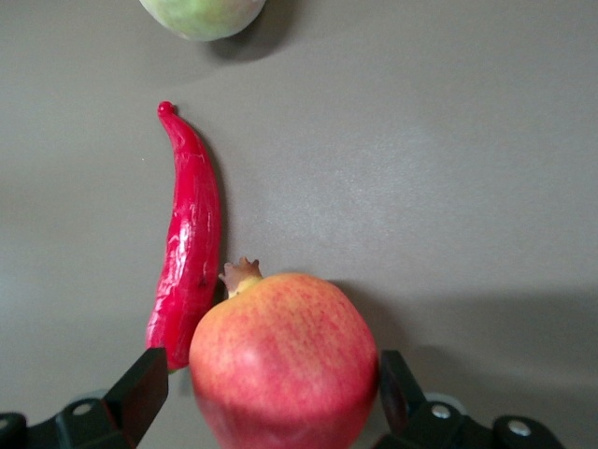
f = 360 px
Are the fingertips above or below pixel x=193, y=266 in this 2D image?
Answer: below
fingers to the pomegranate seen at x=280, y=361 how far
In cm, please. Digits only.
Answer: 4.5
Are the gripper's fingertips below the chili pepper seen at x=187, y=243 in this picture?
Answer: yes
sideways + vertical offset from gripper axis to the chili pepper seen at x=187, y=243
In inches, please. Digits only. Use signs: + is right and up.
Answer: [-2.0, 1.8]
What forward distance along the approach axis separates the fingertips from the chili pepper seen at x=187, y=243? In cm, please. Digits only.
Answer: 3.6
